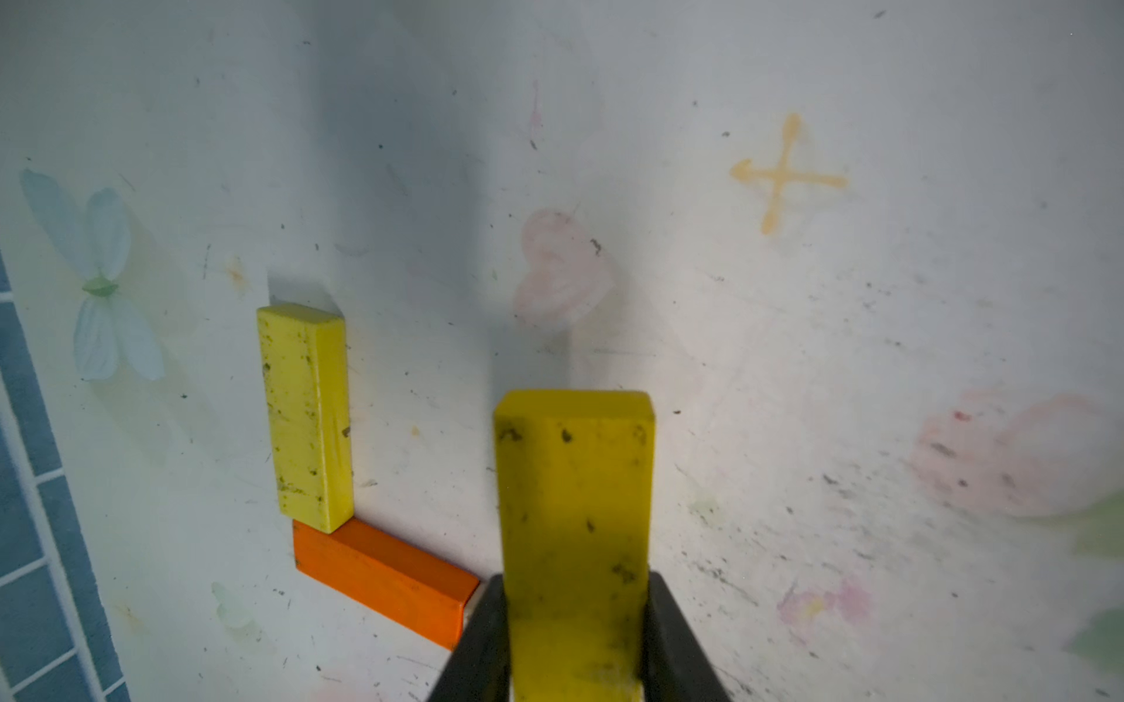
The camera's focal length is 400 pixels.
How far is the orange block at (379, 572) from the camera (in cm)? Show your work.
Actual span ≈ 3.3 cm
Edges: (363, 605), (396, 538)
Span in the image = √((396 - 363)² + (605 - 538)²) = 75 px
Distance = focal length · actual span / span in the image = 400 · 3.3 / 75 = 17.6 cm
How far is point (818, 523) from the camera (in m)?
0.118
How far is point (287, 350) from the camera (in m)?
0.150
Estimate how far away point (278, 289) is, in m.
0.164
